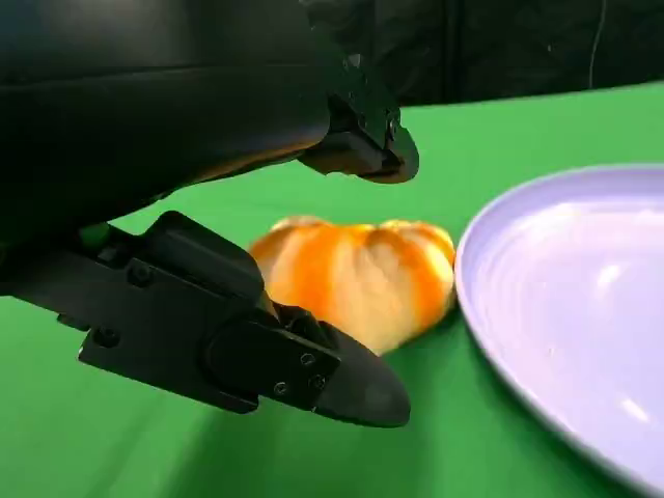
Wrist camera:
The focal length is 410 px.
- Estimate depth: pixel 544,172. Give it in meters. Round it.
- about 0.30 m
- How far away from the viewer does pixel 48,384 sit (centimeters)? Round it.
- about 20 cm
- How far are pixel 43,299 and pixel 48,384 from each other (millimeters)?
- about 167 mm
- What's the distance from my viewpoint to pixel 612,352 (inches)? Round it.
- about 6 in
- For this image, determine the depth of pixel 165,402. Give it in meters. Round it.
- about 0.18 m
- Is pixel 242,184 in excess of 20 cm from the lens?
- yes
